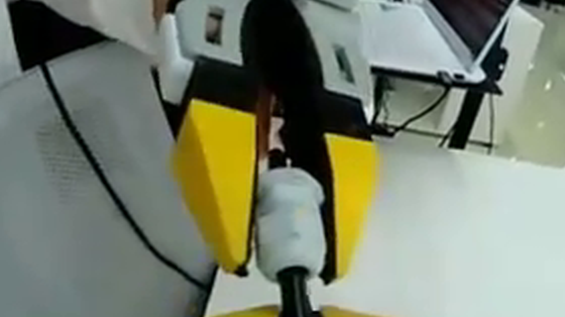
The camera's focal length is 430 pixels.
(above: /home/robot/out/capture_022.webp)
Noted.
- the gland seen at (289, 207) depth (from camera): 4.4 inches
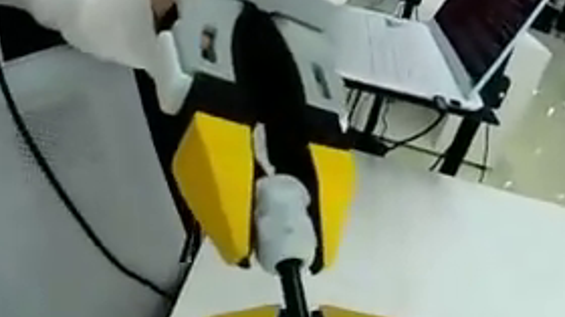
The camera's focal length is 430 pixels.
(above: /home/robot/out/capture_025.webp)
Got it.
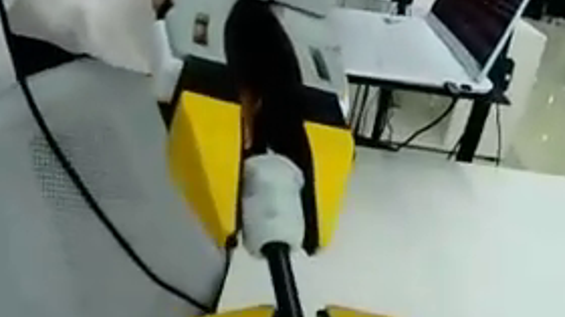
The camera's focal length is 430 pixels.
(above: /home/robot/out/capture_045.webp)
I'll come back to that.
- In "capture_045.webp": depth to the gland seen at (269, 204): 4.8 inches
